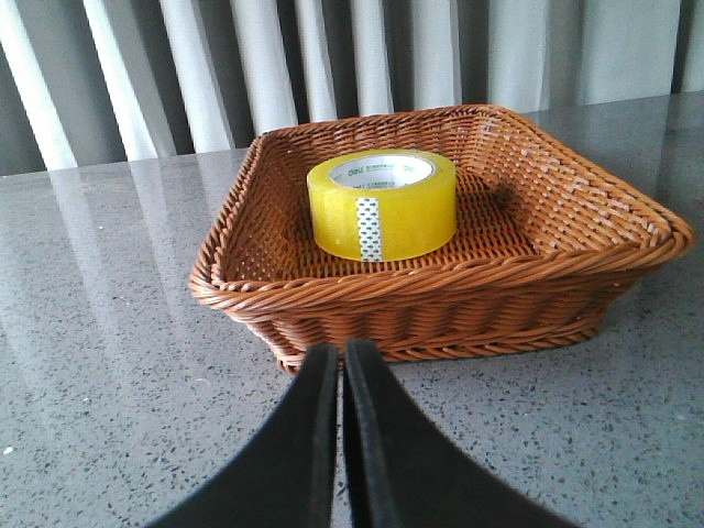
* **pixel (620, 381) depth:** 26.6 cm
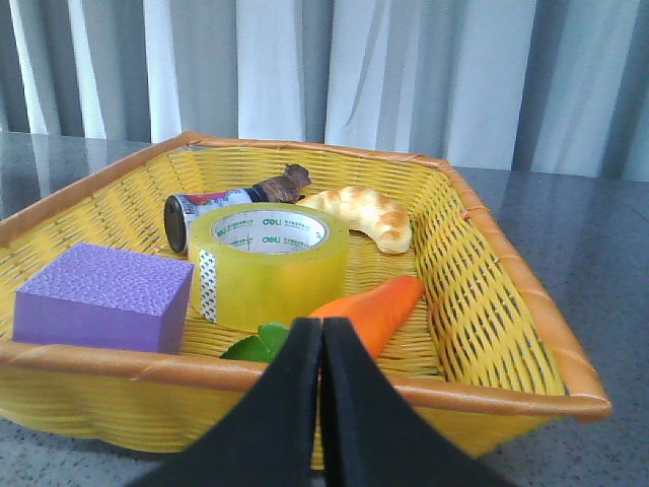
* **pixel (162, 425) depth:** 20.7 cm
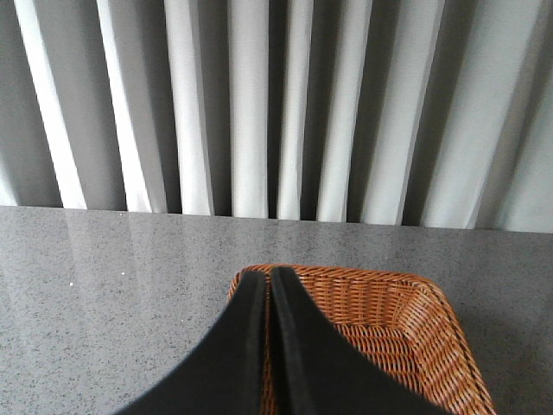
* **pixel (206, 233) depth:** 70.0 cm
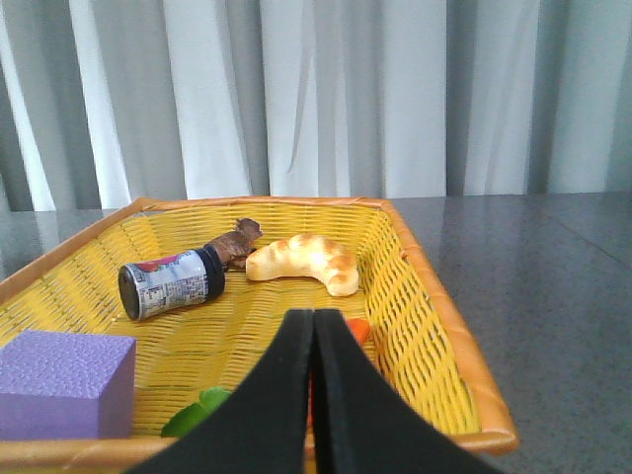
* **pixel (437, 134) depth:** 73.4 cm
